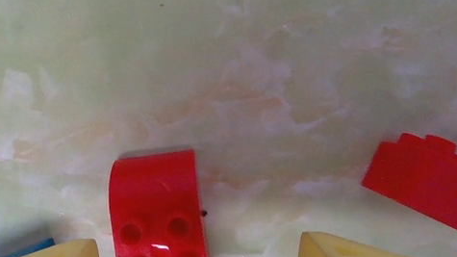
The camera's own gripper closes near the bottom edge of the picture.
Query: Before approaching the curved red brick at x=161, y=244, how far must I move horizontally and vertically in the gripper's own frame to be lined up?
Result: 1.2 centimeters left, 2.5 centimeters down
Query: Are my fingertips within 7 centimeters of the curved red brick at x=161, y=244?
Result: Yes
